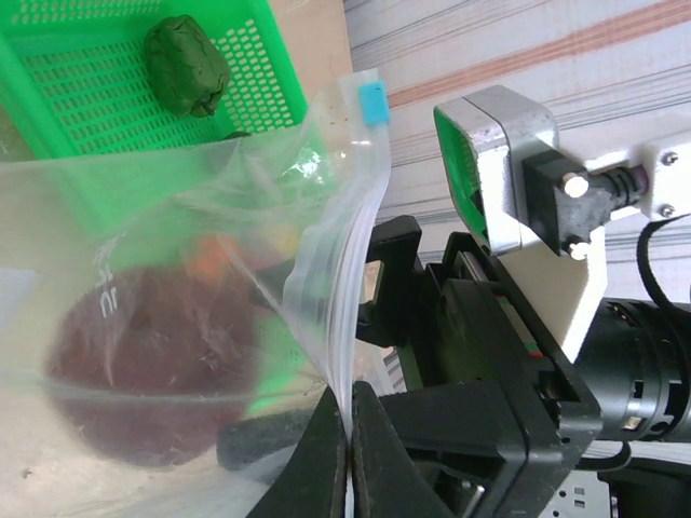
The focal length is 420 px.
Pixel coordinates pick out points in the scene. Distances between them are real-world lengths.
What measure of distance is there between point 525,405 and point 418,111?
2.355 ft

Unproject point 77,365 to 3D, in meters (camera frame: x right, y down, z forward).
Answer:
(-0.184, 0.076, 0.291)

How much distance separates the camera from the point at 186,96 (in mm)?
386

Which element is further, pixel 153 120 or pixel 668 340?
pixel 153 120

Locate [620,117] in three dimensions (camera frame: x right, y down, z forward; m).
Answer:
(0.404, -0.202, 0.603)

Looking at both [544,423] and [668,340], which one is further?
[668,340]

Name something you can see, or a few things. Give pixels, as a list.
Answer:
- zipper [353,259]
- apple [151,356]

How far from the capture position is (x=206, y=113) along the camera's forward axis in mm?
419

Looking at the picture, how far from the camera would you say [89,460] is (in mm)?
281

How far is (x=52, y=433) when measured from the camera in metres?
0.27

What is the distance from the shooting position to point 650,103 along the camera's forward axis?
583 mm

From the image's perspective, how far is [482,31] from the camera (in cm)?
68.1

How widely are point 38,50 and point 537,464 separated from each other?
415 millimetres

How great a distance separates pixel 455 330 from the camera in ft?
0.49

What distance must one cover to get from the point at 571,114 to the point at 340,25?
0.40m

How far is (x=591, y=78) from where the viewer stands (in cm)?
61.4

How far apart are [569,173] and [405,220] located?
93 mm

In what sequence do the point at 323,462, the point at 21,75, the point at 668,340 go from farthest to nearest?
the point at 21,75 → the point at 668,340 → the point at 323,462
